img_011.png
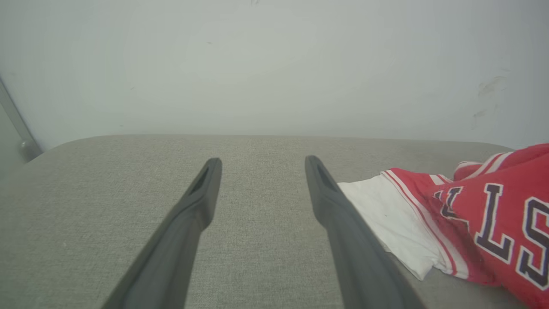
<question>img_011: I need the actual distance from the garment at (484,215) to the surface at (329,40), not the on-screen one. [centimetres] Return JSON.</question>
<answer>{"answer_cm": 47.7}</answer>
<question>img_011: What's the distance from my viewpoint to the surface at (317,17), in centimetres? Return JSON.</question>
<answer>{"answer_cm": 49.5}</answer>
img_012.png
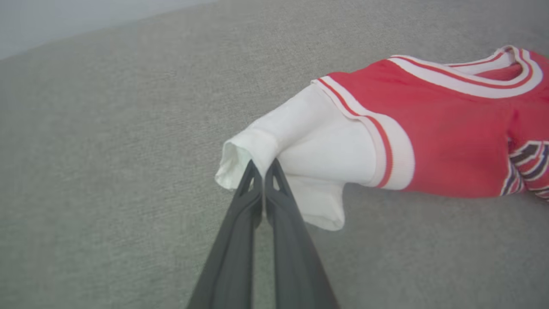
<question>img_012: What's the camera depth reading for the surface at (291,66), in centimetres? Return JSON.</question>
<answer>{"answer_cm": 21.7}</answer>
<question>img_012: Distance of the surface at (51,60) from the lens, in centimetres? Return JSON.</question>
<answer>{"answer_cm": 24.7}</answer>
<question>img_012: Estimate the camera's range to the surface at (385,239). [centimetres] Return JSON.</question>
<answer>{"answer_cm": 14.8}</answer>
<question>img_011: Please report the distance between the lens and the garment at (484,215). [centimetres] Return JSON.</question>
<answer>{"answer_cm": 18.9}</answer>
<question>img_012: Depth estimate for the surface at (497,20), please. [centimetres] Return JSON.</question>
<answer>{"answer_cm": 25.6}</answer>
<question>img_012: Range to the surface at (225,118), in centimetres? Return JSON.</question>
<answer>{"answer_cm": 19.0}</answer>
